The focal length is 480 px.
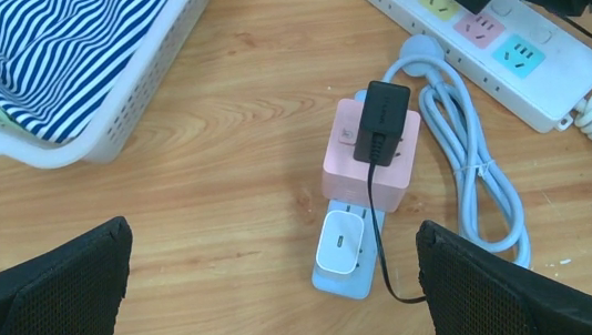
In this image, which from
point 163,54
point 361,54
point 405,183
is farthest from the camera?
point 361,54

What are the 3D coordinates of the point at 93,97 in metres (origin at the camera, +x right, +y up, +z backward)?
(-0.165, 0.057, -0.382)

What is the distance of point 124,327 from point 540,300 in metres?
0.360

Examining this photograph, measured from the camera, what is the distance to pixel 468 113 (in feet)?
1.281

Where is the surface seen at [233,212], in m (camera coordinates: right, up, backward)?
(-0.054, -0.038, -0.410)

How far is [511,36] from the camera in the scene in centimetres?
42.5

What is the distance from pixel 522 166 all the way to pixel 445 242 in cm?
32.5

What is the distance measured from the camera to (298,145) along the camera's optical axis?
16.93 inches

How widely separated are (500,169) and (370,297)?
0.156 metres

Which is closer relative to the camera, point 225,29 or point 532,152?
point 532,152

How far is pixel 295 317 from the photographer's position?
1.236 feet

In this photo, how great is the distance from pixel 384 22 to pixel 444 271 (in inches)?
15.21

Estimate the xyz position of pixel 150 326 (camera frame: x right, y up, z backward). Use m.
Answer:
(-0.118, -0.128, -0.379)

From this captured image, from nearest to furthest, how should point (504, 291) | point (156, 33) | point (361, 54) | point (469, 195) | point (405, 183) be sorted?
point (504, 291), point (405, 183), point (156, 33), point (469, 195), point (361, 54)

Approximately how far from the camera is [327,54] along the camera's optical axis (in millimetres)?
462

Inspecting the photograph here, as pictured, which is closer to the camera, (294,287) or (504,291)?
(504,291)

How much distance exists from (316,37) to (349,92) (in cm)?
7.0

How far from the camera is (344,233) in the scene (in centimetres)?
32.8

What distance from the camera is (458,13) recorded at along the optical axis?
1.433 ft

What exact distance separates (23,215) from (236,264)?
0.200 metres

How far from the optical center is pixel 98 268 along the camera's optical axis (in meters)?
0.121

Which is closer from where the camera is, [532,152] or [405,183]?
[405,183]

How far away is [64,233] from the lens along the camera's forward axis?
16.12 inches
